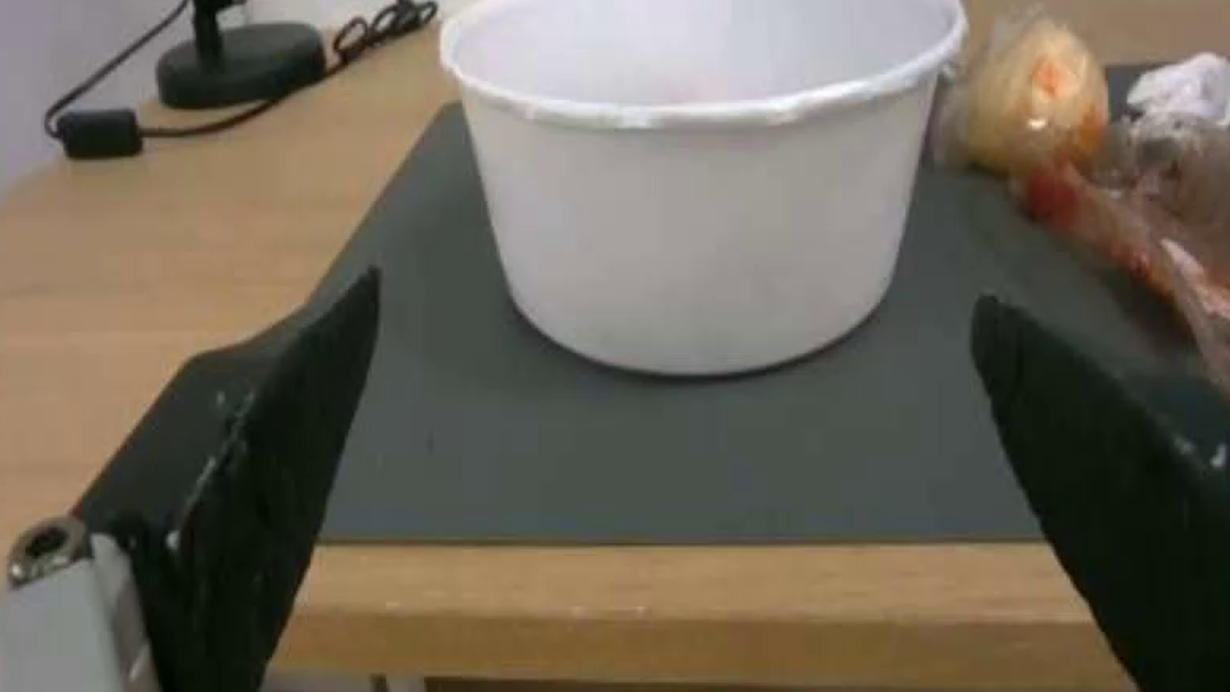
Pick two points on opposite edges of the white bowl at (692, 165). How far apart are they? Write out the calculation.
Physical size ~ 17.2 cm
Edges: (482, 180), (921, 150)
Size in the image = sqrt((921 - 482)**2 + (180 - 150)**2) = 440 px
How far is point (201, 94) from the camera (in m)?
0.643
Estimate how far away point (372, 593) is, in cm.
24.8
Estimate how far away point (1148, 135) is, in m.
0.408
